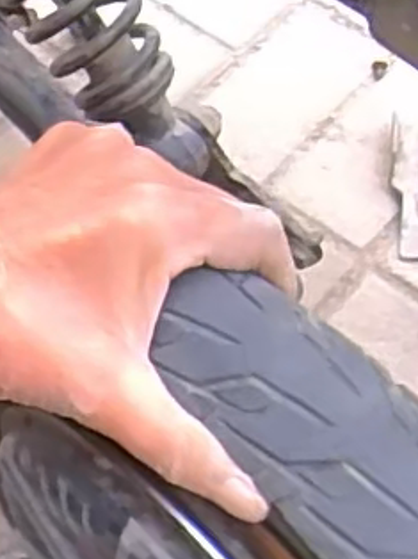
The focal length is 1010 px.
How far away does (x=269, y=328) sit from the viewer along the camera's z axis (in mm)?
317

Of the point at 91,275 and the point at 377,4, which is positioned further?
the point at 377,4

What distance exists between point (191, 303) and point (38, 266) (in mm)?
49

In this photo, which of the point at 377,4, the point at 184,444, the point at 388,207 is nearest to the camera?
the point at 184,444

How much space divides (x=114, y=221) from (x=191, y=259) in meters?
0.027

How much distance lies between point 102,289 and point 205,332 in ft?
0.113

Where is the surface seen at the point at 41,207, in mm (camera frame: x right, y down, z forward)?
(-54, -23, 320)

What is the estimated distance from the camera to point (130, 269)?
0.309m

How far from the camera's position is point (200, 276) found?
32.5 cm

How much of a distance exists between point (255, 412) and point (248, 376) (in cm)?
1.1

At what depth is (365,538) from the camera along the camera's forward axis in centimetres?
29.7

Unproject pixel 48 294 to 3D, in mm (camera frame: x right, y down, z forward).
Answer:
(-49, 5, 310)

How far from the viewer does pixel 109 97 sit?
392mm

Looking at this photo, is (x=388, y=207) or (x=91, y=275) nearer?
(x=91, y=275)

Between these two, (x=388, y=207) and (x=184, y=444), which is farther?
(x=388, y=207)

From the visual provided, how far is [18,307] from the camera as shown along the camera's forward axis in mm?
308

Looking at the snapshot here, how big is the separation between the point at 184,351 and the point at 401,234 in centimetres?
49.3

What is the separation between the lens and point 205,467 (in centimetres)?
30.4

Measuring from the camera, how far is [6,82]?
50.9 cm

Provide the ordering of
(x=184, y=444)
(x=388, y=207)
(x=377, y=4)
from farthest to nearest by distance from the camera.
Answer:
(x=388, y=207) > (x=377, y=4) > (x=184, y=444)

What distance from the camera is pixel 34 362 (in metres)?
0.307

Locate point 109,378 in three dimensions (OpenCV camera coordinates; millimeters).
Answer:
(-30, 29, 305)

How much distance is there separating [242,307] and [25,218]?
0.074m
